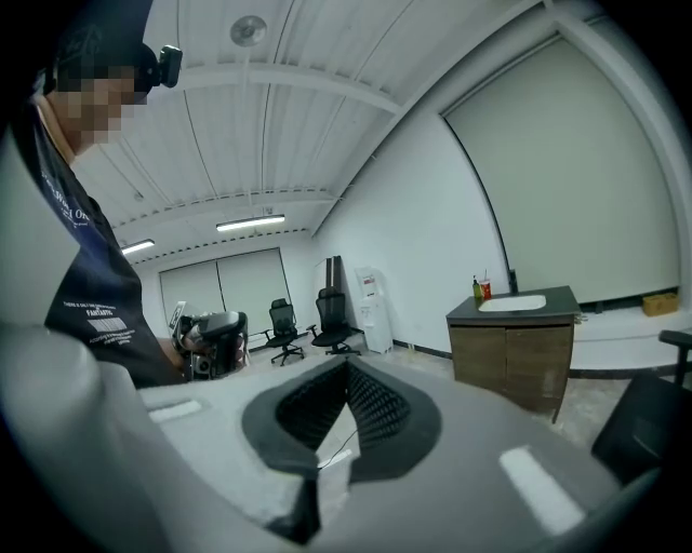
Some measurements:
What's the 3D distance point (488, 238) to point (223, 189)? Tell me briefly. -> ~3.10 m
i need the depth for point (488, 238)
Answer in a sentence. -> The depth is 1.05 m.
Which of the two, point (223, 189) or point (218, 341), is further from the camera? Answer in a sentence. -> I'd go with point (223, 189).
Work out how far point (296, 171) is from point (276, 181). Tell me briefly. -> 0.36 m or so.
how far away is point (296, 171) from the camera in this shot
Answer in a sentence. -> It's roughly 2.01 m from the lens.
